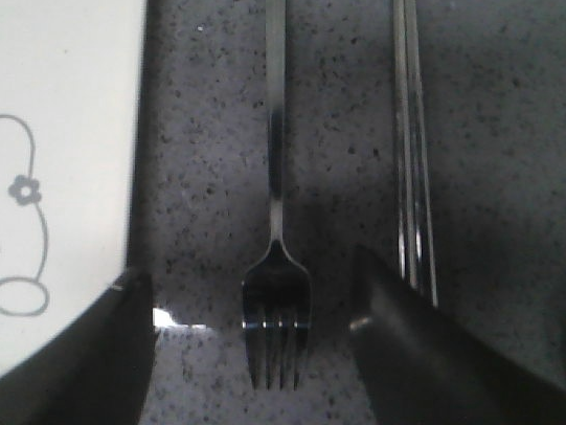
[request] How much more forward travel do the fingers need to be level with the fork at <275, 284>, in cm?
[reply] Still 6cm.
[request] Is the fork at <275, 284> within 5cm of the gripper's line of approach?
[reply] yes
